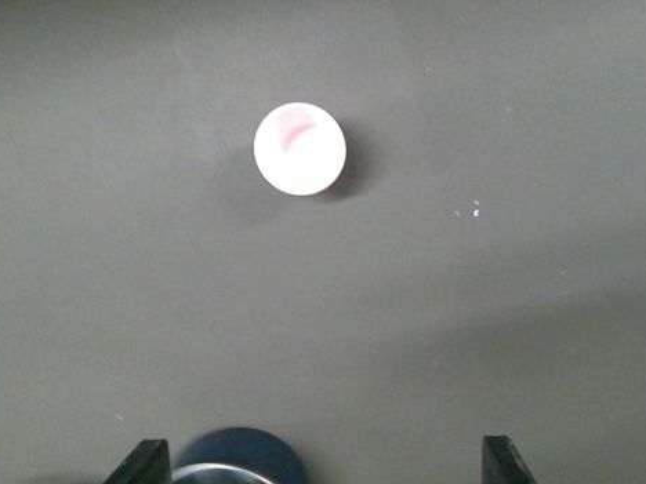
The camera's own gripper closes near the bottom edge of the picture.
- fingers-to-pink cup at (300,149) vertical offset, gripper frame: up 14.3 cm
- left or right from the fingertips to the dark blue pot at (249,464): left
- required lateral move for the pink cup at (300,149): left
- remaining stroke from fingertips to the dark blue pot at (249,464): 34.7 cm
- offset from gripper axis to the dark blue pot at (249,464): left 10.1 cm, down 15.9 cm
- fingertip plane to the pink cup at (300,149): 33.2 cm
